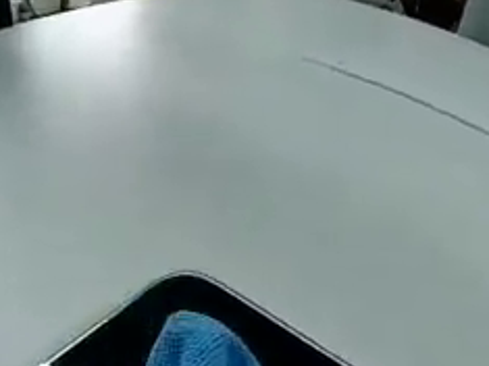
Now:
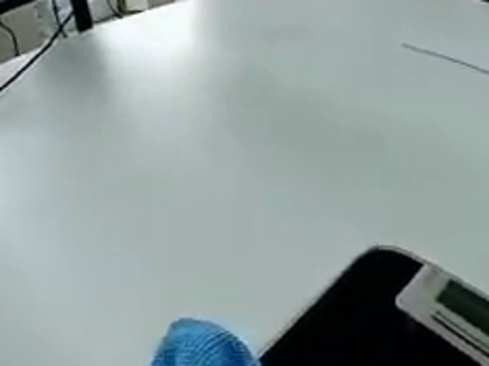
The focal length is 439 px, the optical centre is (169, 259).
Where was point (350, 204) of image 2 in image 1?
[183, 225]
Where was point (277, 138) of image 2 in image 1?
[132, 152]
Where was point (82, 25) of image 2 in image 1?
[2, 24]
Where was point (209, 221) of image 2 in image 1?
[35, 238]
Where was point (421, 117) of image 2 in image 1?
[297, 133]
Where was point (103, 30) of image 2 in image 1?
[17, 30]
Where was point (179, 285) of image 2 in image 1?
out of view
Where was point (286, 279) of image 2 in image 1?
[89, 303]
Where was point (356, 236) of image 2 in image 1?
[178, 259]
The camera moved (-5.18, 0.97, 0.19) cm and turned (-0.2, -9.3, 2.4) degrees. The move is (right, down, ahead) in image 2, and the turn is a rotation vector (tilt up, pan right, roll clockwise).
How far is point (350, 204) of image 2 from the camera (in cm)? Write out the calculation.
Match in image 1: (183, 225)
Lens distortion: too large to triangulate
Depth by eye ≈ 21.0 cm
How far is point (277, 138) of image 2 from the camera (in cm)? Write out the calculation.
Match in image 1: (132, 152)
Lens distortion: too large to triangulate
Depth by eye ≈ 27.0 cm
